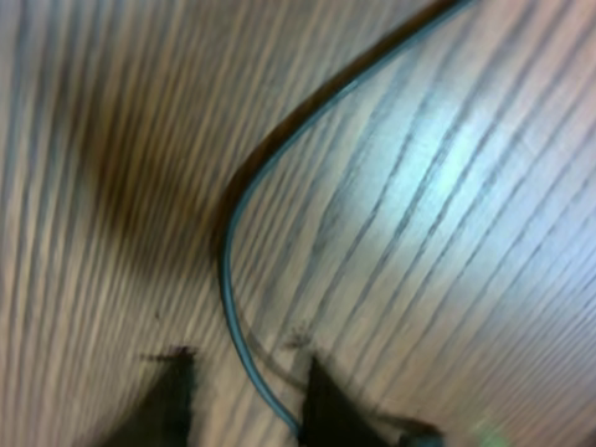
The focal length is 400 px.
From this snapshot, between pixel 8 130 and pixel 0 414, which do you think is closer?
pixel 8 130

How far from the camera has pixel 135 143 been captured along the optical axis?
0.334 ft

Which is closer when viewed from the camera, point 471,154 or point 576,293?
point 471,154

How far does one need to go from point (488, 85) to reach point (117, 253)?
115 mm

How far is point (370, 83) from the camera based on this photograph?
10.7 centimetres

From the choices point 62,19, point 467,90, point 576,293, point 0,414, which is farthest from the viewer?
point 576,293

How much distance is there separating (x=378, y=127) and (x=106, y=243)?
0.085 m

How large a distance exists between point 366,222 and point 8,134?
0.102 metres

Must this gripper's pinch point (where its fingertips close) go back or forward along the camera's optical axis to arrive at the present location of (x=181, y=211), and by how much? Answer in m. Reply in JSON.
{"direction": "forward", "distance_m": 0.019}

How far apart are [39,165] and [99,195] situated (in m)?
0.017

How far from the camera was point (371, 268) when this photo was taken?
0.443 ft

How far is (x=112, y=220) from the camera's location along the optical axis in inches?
4.35

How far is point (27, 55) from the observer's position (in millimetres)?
87

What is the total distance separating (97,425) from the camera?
0.147 m

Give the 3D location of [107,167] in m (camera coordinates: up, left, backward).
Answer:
(0.015, 0.051, -0.103)

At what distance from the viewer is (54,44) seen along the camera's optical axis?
0.087m

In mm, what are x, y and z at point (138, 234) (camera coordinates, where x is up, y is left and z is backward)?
(-3, 47, -114)

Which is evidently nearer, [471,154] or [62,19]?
[62,19]

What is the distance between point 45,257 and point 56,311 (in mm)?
20

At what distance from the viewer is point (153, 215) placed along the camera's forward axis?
4.41 inches

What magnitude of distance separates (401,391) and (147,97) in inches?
5.73

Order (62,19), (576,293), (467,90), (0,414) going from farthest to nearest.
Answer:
1. (576,293)
2. (0,414)
3. (467,90)
4. (62,19)

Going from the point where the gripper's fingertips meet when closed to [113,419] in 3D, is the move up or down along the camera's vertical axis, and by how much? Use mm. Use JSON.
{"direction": "down", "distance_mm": 41}

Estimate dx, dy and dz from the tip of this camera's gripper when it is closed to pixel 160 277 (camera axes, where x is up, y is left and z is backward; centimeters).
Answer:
(1.8, 3.2, -2.8)

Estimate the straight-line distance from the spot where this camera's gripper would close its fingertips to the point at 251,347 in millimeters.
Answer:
49

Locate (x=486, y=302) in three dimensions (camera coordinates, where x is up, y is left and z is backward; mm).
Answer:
(-28, -67, -152)

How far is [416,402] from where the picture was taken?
173 millimetres
